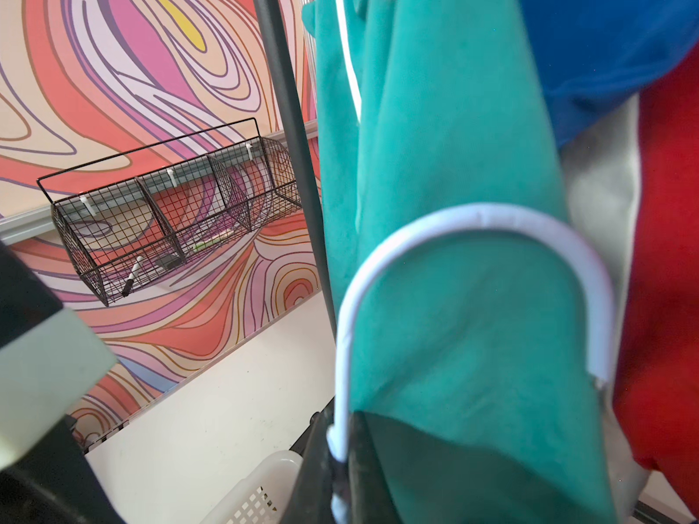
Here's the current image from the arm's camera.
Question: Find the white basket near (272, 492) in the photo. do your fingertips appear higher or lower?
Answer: higher

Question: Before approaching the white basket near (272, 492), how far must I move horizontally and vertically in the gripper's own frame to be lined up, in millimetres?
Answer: 97 mm left / 344 mm down

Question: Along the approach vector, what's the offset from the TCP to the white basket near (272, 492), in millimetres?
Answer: 159 mm

